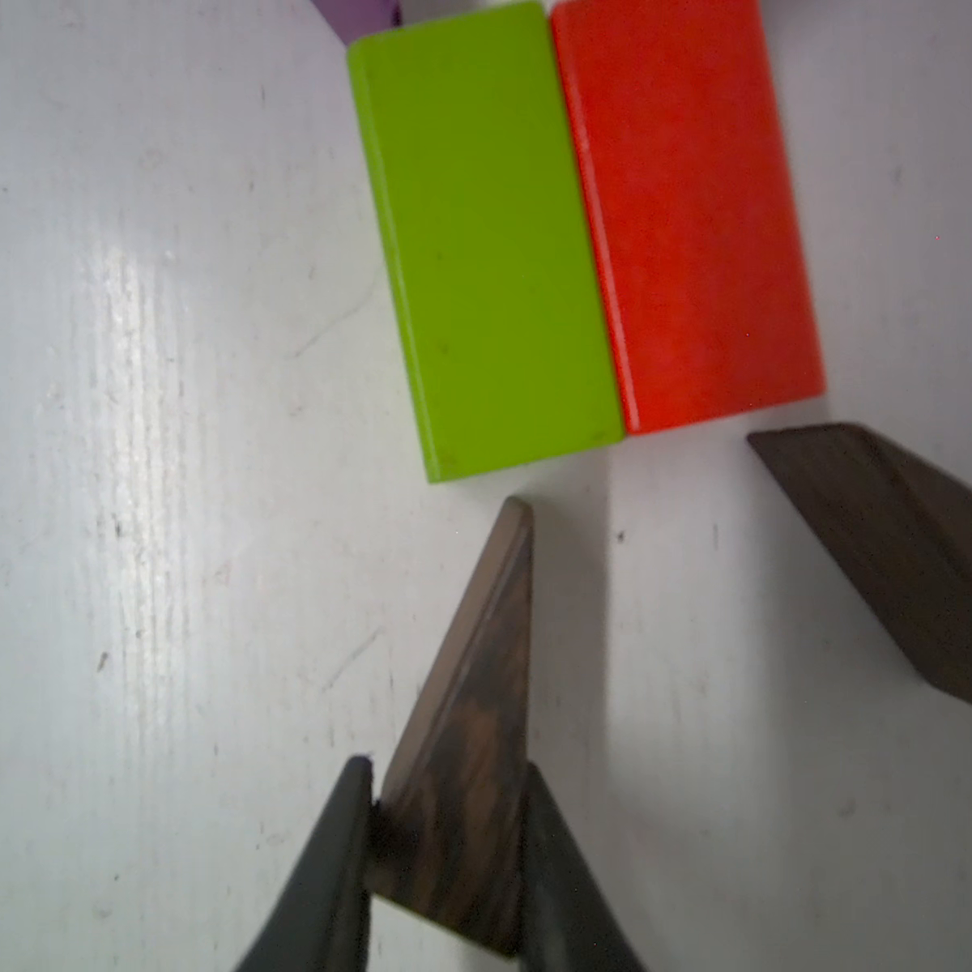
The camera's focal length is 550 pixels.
**Question:** remaining gripper advance to the green brick at (460, 103) (centimetres)? Just the number.
**Answer:** 2.9

**Question:** Move the jaws to point at the green brick at (460, 103): how far each way (centimetres)? Just the number. Count right and up as positive.
**Answer:** 0.3, 9.8

